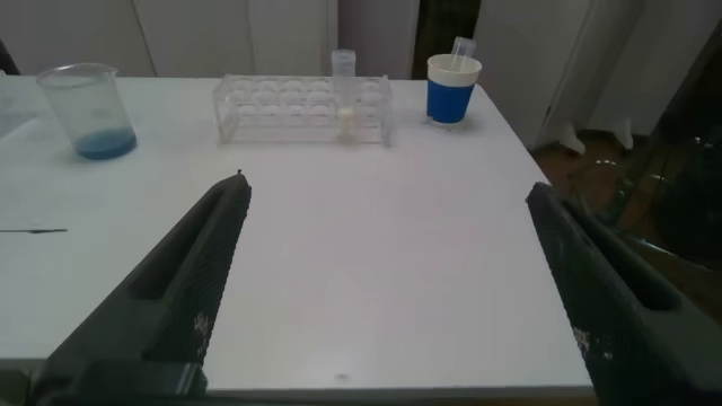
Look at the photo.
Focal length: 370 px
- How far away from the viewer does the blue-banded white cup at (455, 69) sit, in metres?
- 0.550 metres
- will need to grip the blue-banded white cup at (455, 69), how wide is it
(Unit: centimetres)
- 6.3 centimetres
